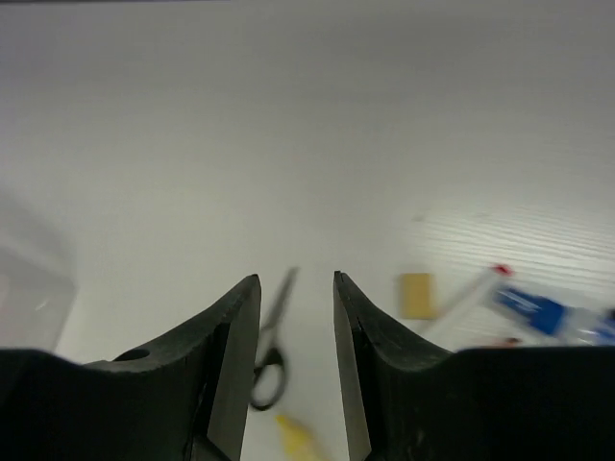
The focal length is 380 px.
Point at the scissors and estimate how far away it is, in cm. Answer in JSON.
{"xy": [270, 355], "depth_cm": 30.2}
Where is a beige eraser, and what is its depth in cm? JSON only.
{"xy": [417, 304], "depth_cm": 27.0}
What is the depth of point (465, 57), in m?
0.30
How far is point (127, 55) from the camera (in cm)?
40.3
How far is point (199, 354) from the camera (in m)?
0.07
